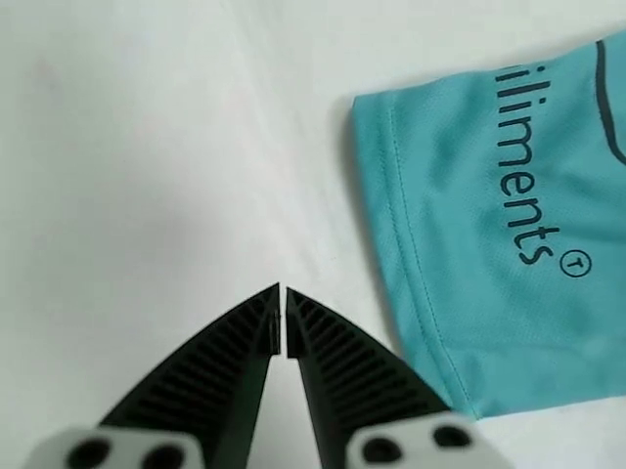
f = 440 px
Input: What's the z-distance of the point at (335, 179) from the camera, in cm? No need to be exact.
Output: It's 21 centimeters away.
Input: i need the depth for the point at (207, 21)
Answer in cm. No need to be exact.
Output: Depth: 21 centimeters.
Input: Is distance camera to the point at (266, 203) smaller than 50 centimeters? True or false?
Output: true
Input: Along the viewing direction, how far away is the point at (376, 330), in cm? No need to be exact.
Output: Estimated at 22 centimeters.
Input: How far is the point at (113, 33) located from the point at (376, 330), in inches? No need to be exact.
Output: Best guess: 8 inches.
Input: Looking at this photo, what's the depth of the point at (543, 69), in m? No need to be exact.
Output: I'd estimate 0.17 meters.
